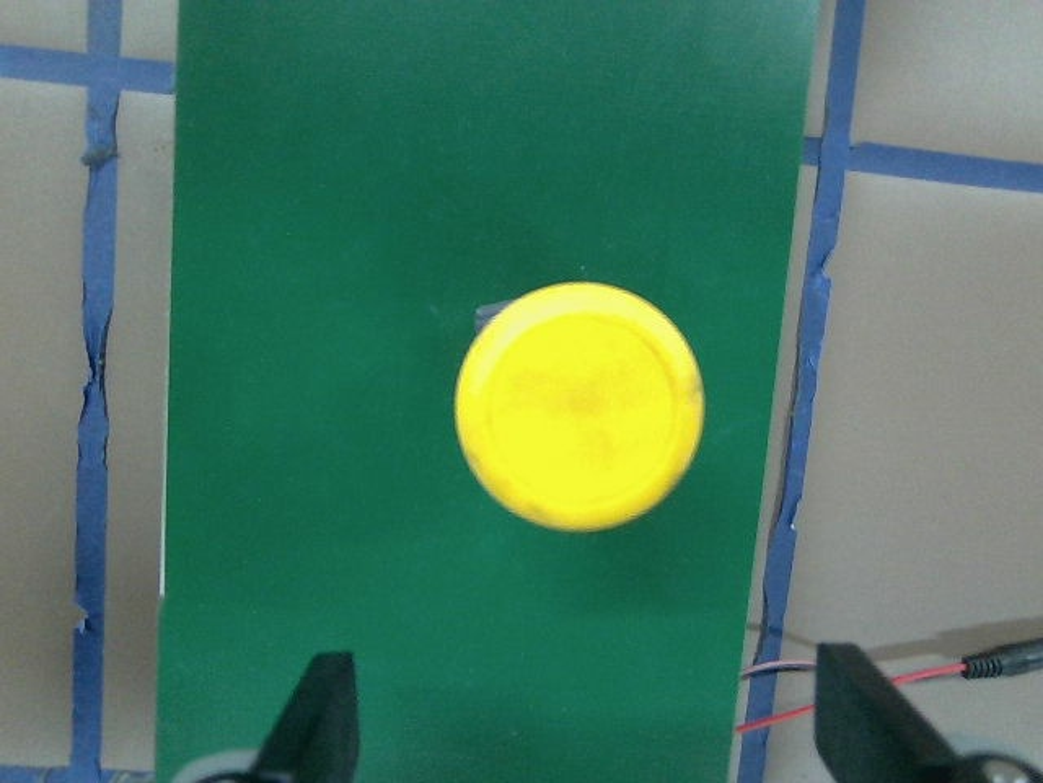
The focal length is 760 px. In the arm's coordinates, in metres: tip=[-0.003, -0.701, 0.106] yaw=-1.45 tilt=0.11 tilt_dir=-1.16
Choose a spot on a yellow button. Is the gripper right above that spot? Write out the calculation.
Yellow button: at (577, 384)
Going straight down, the gripper lands at: (555, 600)
Error right in the picture ≈ -0.002 m
Error up in the picture ≈ 0.061 m
Picture right, in the arm's axes = (cos(yaw), sin(yaw)) = (cos(-1.45), sin(-1.45)) = (0.121, -0.993)
Picture up, in the arm's axes = (-sin(yaw), cos(yaw)) = (0.993, 0.121)
Move = error right * picture right + error up * picture up = -0.002 * (0.121, -0.993) + 0.061 * (0.993, 0.121) = (0.060, 0.009) m
New position = tip + move = (-0.003, -0.701) + (0.060, 0.009) = (0.057, -0.692) m
Length of the move = sqrt(0.060^2 + 0.009^2) = 0.061 m
Lined up (within 0.02 m)? 0.061 >= 0.02, so no
